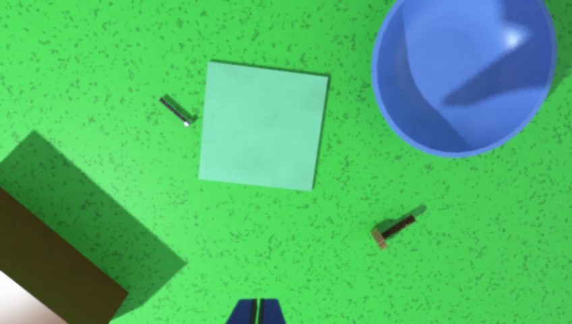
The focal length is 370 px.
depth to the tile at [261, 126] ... 9 inches
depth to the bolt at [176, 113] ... 9 inches
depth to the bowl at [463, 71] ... 9 inches
